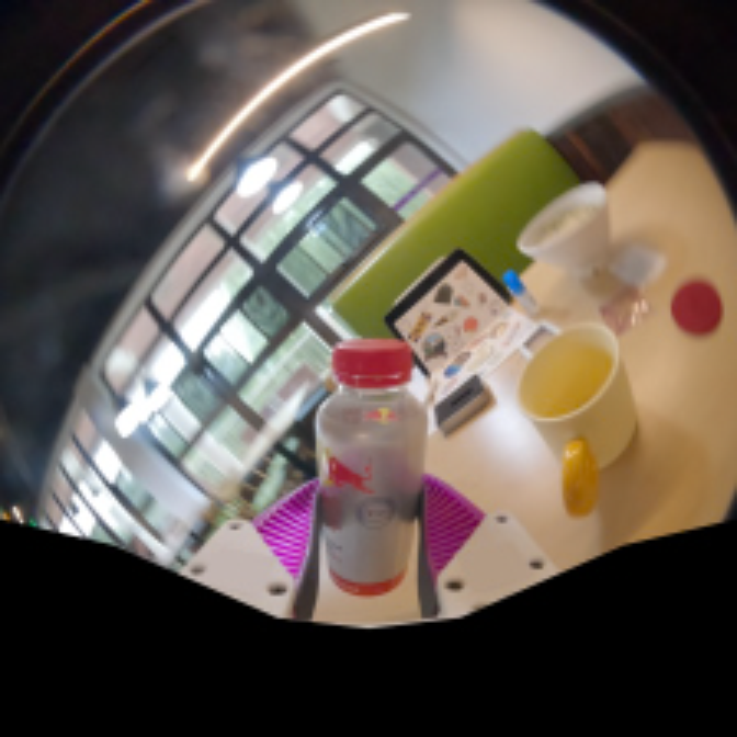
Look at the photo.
Input: Let me know the depth of the green panel at column 478, row 212.
Output: About 38.0 inches.
Input: Next: the dark tablet-like card at column 449, row 314 or the yellow cup at column 577, row 393, which is closer to the camera?
Output: The yellow cup.
Input: From this vantage point, how far off is the red cap at column 376, row 366?
Output: About 3.9 inches.
Input: The point at column 340, row 432: more than 2 inches from the lens or not? (yes/no)
Output: Yes.
Input: How far from the camera would you say the point at column 317, row 294 is?
Output: About 113.4 inches.
Input: Please identify which of the point at column 537, row 317 and the point at column 567, row 557 is nearest the camera.
Output: The point at column 567, row 557.
